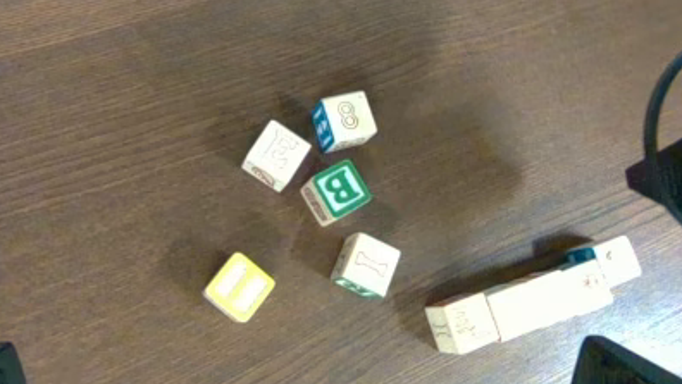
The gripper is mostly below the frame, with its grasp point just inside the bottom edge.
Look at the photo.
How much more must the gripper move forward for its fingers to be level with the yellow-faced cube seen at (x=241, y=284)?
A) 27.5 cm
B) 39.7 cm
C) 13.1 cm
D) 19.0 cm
D
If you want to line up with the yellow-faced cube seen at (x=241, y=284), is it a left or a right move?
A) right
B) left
B
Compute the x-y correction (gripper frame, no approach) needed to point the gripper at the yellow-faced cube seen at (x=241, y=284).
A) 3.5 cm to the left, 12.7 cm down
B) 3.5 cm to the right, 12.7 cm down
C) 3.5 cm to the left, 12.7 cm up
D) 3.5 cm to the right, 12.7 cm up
A
